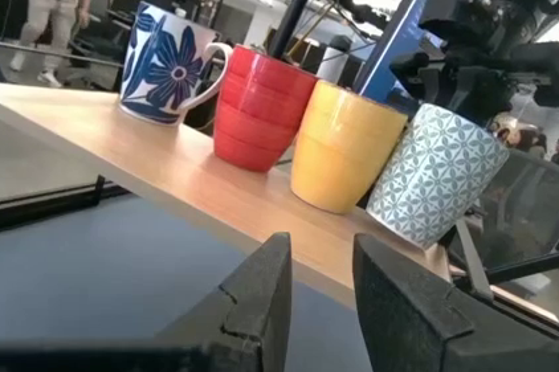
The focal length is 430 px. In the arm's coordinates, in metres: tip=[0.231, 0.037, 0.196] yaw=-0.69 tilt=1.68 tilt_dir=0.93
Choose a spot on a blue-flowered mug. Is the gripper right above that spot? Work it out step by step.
Blue-flowered mug: at (164, 62)
Spot straight below the gripper: below the picture
Offset right in the picture ≈ -0.140 m
Offset up in the picture ≈ 0.330 m
Picture right, in the arm's axes = (cos(yaw), sin(yaw)) = (cos(-0.69), sin(-0.69)) = (0.771, -0.637)
Picture up, in the arm's axes = (-sin(yaw), cos(yaw)) = (0.637, 0.771)
Move = offset right × picture right + offset up × picture up = -0.140 × (0.771, -0.637) + 0.330 × (0.637, 0.771) = (0.102, 0.344) m
Goal = tip + move = (0.231, 0.037) + (0.102, 0.344) = (0.333, 0.381) m
Length of the move = √(0.102² + 0.344²) = 0.359 m
Lined up (within 0.02 m)? 0.359 ≥ 0.02, so no
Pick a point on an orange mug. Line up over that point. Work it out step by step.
Orange mug: at (347, 143)
Spot straight below the gripper: below the picture
Offset right in the picture ≈ 0.042 m
Offset up in the picture ≈ 0.249 m
Picture right, in the arm's axes = (cos(yaw), sin(yaw)) = (cos(-0.69), sin(-0.69)) = (0.771, -0.637)
Picture up, in the arm's axes = (-sin(yaw), cos(yaw)) = (0.637, 0.771)
Move = offset right × picture right + offset up × picture up = 0.042 × (0.771, -0.637) + 0.249 × (0.637, 0.771) = (0.191, 0.165) m
Goal = tip + move = (0.231, 0.037) + (0.191, 0.165) = (0.422, 0.202) m
Length of the move = √(0.191² + 0.165²) = 0.252 m
Lined up to begin with (within 0.02 m)? 0.252 ≥ 0.02, so no
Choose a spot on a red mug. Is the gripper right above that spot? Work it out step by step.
Red mug: at (265, 106)
Spot straight below the gripper: below the picture
Offset right in the picture ≈ -0.033 m
Offset up in the picture ≈ 0.285 m
Picture right, in the arm's axes = (cos(yaw), sin(yaw)) = (cos(-0.69), sin(-0.69)) = (0.771, -0.637)
Picture up, in the arm's axes = (-sin(yaw), cos(yaw)) = (0.637, 0.771)
Move = offset right × picture right + offset up × picture up = -0.033 × (0.771, -0.637) + 0.285 × (0.637, 0.771) = (0.156, 0.241) m
Goal = tip + move = (0.231, 0.037) + (0.156, 0.241) = (0.387, 0.278) m
Length of the move = √(0.156² + 0.241²) = 0.287 m
Lined up (within 0.02 m)? 0.287 ≥ 0.02, so no
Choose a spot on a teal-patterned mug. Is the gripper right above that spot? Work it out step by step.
Teal-patterned mug: at (436, 172)
Spot straight below the gripper: below the picture
Offset right in the picture ≈ 0.110 m
Offset up in the picture ≈ 0.223 m
Picture right, in the arm's axes = (cos(yaw), sin(yaw)) = (cos(-0.69), sin(-0.69)) = (0.771, -0.637)
Picture up, in the arm's axes = (-sin(yaw), cos(yaw)) = (0.637, 0.771)
Move = offset right × picture right + offset up × picture up = 0.110 × (0.771, -0.637) + 0.223 × (0.637, 0.771) = (0.227, 0.102) m
Goal = tip + move = (0.231, 0.037) + (0.227, 0.102) = (0.458, 0.139) m
Length of the move = √(0.227² + 0.102²) = 0.249 m
Lined up (within 0.02 m)? 0.249 ≥ 0.02, so no
